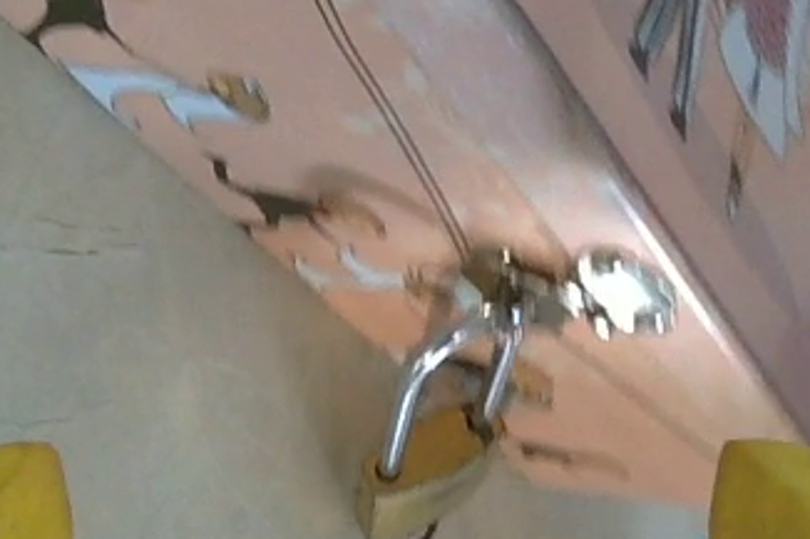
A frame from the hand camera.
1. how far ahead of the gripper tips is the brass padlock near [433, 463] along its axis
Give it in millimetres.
About 78mm.
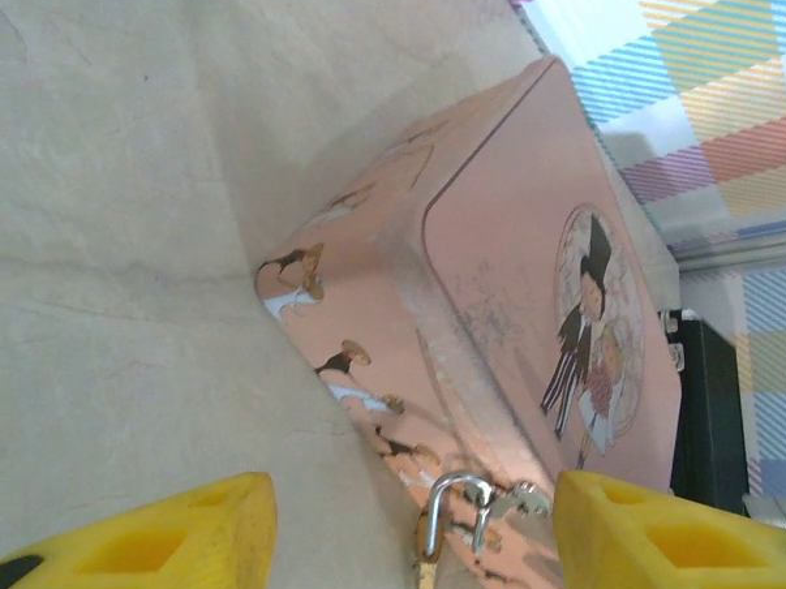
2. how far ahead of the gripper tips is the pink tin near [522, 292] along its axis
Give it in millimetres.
About 106mm.
